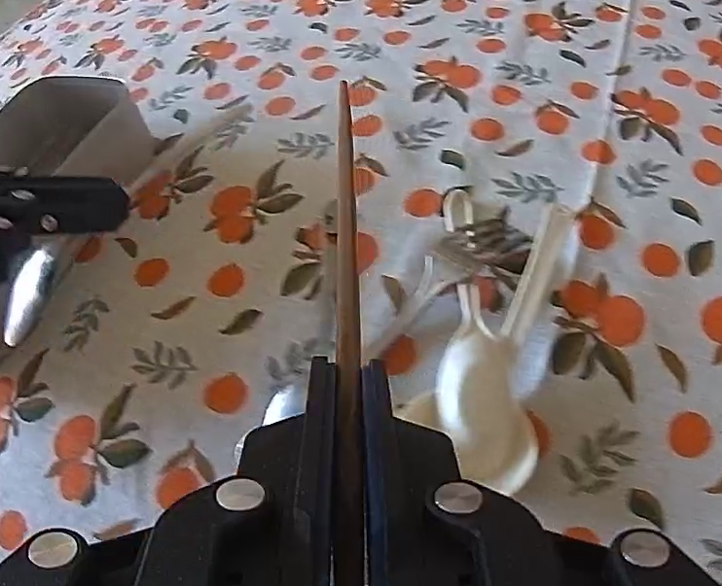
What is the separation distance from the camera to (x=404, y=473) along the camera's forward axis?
91 millimetres

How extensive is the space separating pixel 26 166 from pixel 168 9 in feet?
0.79

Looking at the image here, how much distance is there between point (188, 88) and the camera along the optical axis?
0.43 meters

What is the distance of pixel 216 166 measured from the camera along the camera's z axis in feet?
1.22

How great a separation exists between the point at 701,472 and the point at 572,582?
18.6 cm

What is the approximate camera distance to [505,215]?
0.31m

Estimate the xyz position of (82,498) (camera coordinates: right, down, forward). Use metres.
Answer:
(-0.130, 0.100, 0.250)

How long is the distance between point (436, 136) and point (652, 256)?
0.15 metres

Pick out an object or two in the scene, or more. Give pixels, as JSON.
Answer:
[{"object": "slim wooden chopstick", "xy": [343, 217]}]

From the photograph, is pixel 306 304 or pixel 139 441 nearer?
pixel 139 441

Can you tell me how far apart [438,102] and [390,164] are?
6.6cm

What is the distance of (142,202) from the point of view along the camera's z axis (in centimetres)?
36.5

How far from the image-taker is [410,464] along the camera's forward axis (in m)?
0.09

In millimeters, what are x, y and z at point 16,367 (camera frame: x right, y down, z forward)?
(-196, 47, 301)

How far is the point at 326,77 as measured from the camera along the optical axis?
16.26 inches

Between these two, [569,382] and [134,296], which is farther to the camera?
[134,296]

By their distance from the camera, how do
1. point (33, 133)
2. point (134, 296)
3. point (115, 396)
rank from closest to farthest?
point (115, 396) < point (134, 296) < point (33, 133)

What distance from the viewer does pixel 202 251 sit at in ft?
1.08
